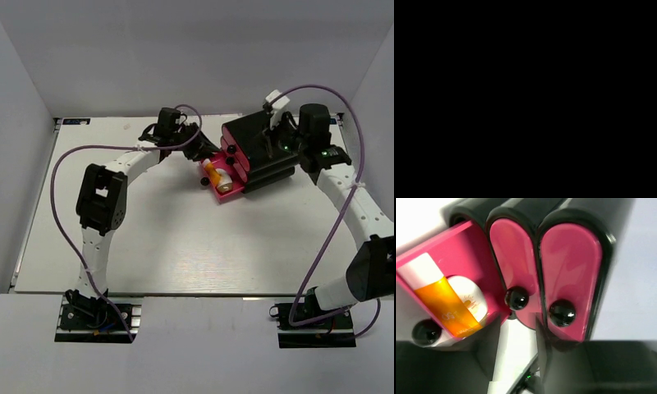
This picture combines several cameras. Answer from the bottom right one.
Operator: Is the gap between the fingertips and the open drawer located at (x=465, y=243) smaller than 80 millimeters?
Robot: no
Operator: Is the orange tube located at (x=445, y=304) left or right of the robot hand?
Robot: I'm going with left.
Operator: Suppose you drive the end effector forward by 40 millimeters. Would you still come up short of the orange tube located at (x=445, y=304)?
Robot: no
